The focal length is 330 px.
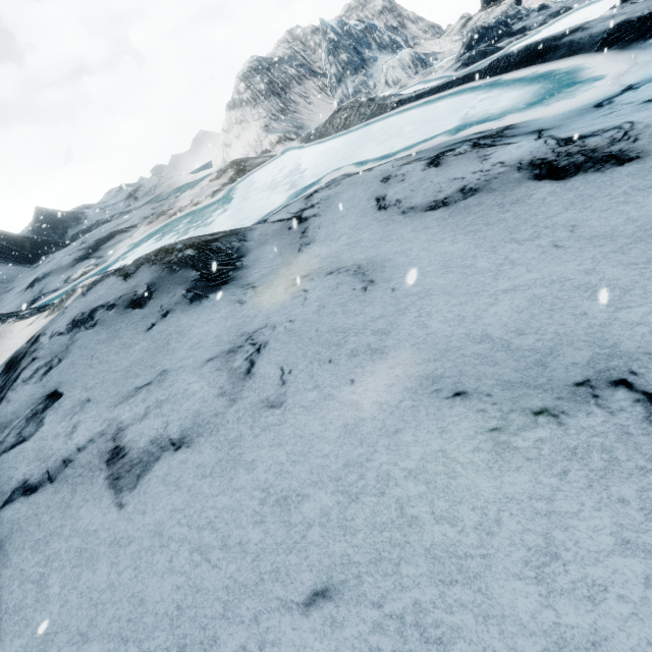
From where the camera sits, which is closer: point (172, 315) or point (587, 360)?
point (587, 360)

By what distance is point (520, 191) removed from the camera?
12.4 feet

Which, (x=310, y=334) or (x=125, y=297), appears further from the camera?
(x=125, y=297)

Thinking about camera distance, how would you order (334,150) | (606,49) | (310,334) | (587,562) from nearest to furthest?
(587,562) → (310,334) → (606,49) → (334,150)

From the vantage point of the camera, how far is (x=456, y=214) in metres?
4.07

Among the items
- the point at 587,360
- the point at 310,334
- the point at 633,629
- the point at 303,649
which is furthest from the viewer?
the point at 310,334

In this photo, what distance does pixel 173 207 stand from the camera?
16750 mm

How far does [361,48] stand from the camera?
2330 cm

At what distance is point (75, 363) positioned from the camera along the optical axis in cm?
493

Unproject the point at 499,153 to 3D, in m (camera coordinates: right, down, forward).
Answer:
(2.39, -2.38, 4.49)

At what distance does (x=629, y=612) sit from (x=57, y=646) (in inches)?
119

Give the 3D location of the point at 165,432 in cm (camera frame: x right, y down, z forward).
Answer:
(-148, 98, 301)

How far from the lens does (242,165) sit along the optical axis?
1770 centimetres

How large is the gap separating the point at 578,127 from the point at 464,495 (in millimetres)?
4902

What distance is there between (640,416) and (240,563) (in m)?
2.31

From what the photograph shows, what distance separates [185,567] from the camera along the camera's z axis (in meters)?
2.03

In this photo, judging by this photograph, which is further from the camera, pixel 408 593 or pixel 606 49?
pixel 606 49

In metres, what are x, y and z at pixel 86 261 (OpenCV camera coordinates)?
(-11.10, -2.99, 15.08)

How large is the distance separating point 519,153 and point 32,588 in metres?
6.57

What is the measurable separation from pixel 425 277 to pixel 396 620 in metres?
2.77

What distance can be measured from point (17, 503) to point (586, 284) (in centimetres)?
536

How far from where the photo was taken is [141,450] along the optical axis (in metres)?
2.97

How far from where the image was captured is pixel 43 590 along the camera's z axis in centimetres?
236
